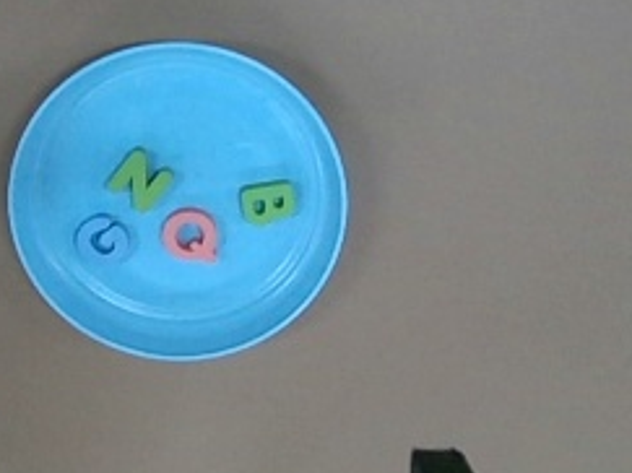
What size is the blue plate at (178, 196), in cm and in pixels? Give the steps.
Physical size ≈ 19.7 cm
Opposite edges: (61, 84), (294, 317)
Size in the image = sqrt((294 - 61)^2 + (317 - 84)^2) = 330 px
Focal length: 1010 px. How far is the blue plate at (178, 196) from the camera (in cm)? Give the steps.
Depth = focal length * physical size / size in the image = 1010 * 19.7 / 330 = 60.3 cm
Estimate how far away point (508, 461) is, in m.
0.646
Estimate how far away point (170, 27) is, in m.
0.583
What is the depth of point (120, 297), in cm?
62.1
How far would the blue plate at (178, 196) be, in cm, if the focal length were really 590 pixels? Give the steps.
Depth = focal length * physical size / size in the image = 590 * 19.7 / 330 = 35.2 cm
